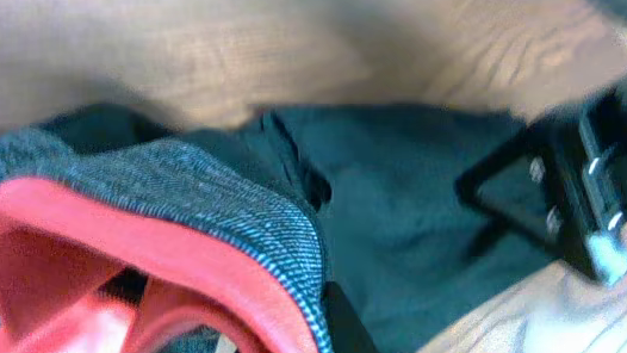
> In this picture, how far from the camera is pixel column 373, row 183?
266 millimetres
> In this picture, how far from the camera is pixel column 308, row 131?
265 millimetres
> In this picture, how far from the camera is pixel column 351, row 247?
250 millimetres
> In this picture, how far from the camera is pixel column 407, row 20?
394 millimetres
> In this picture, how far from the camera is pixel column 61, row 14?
235 millimetres
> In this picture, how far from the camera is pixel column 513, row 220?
173 millimetres
